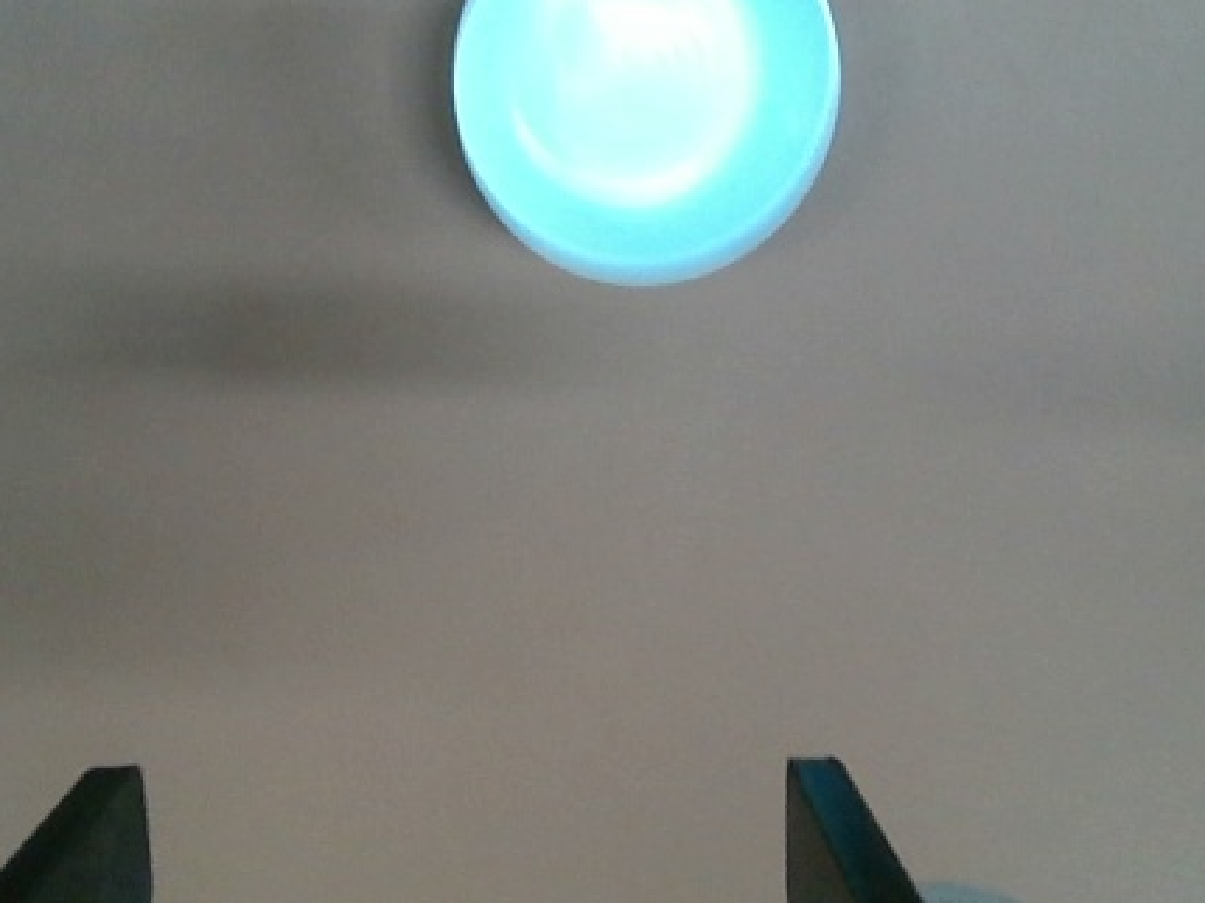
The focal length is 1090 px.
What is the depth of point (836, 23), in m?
0.373
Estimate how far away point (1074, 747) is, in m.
0.483
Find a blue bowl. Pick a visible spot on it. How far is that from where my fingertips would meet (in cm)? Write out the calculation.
Where the fingertips would meet: at (467, 780), depth ≈ 16.4 cm
Blue bowl: at (648, 74), depth ≈ 37.0 cm
Forward = object depth − fingertip depth = 37.0 − 16.4 = 20.6 cm
Right of the fingertips ≈ 4.8 cm
Down from the fingertips ≈ -16.6 cm
Distance = √(forward² + right² + down²) = √(20.6² + 4.8² + (-16.6)²) = 26.9 cm
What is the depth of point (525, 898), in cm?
49.8
